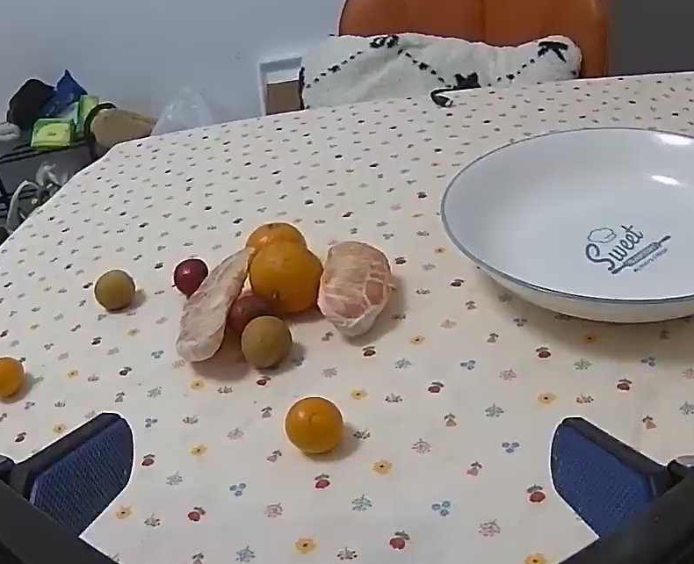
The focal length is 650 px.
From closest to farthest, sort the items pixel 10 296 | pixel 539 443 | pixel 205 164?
pixel 539 443, pixel 10 296, pixel 205 164

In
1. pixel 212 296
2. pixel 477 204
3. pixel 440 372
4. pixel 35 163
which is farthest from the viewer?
pixel 35 163

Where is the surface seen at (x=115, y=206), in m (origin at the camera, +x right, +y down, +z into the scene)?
(-0.215, -0.070, 0.581)

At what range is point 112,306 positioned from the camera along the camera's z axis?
418 millimetres

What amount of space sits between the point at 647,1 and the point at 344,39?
111.8cm

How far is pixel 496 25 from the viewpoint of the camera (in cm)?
103.7

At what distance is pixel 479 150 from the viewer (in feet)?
1.742

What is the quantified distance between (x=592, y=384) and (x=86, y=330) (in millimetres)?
309

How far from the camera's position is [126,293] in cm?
41.8

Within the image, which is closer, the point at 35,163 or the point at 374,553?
the point at 374,553

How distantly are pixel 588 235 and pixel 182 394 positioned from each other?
25.4 centimetres

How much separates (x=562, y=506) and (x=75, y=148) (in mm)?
1978

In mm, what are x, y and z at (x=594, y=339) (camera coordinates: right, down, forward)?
(124, 29, 313)

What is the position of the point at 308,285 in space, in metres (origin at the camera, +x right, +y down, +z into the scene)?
(-0.021, 0.002, 0.366)

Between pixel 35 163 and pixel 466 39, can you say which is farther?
pixel 35 163

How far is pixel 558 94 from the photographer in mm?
619

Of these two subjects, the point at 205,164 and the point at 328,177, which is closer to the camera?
the point at 328,177

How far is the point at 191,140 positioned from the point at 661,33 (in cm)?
157.5

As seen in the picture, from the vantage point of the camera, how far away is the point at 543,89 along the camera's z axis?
64.1 centimetres

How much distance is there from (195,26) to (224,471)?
184.1cm

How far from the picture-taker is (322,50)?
1.081 meters

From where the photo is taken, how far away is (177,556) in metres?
0.250

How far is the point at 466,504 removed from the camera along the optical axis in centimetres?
24.8
